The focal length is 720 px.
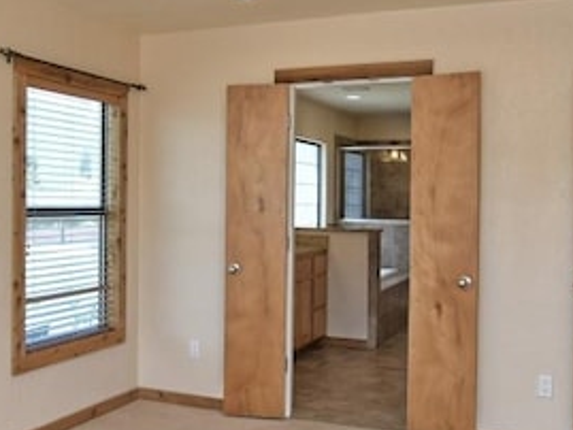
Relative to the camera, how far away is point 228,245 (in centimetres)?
453

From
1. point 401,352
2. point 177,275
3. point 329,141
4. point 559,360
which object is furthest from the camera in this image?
point 329,141

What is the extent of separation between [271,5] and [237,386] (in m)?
2.32

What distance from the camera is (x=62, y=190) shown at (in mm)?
4203

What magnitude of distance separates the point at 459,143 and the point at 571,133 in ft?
1.90

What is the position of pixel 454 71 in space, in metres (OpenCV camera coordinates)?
(0.94, -0.82, 4.12)

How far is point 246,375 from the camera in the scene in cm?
450

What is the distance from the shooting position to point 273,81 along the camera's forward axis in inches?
178

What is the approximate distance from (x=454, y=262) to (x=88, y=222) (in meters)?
2.21

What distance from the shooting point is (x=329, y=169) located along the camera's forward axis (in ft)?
27.4

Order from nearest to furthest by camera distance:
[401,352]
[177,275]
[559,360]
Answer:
1. [559,360]
2. [177,275]
3. [401,352]

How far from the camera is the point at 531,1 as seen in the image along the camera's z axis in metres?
3.97

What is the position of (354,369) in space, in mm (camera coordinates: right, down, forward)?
(521, 1206, 5716)

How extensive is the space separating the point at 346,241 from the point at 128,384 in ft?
8.18

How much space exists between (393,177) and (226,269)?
4584 mm

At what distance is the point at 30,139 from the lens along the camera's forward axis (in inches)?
153

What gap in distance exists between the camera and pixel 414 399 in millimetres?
4118

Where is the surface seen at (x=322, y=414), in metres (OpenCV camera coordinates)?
(0.22, 1.24, 4.56)

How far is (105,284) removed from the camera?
4.61 metres

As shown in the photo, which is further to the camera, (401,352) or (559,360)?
(401,352)

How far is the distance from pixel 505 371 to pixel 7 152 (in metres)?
2.93

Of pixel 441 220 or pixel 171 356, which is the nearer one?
pixel 441 220
